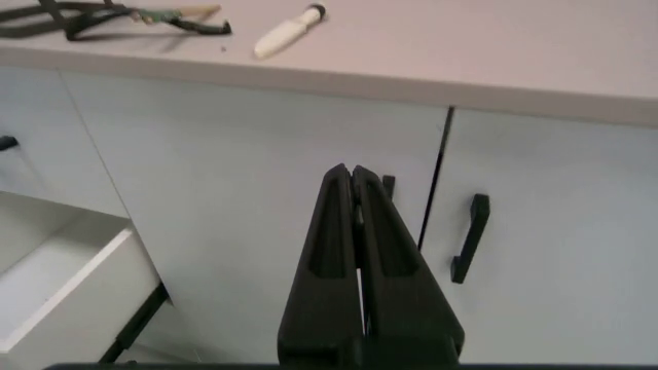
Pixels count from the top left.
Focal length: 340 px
1. How far into the scene is the spot at pixel 73,209, counting from the camera (cm)? Format: JSON
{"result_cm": 71.8}
2. How far into the scene is the spot at pixel 64,226, counting from the camera (cm)? Format: JSON
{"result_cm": 69.5}
3. How far into the scene is the spot at pixel 434,96, counting from the camera (cm)? Format: JSON
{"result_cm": 23.9}
4. How far into the scene is the spot at pixel 137,248, counting from the camera (cm)? Format: JSON
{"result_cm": 51.6}
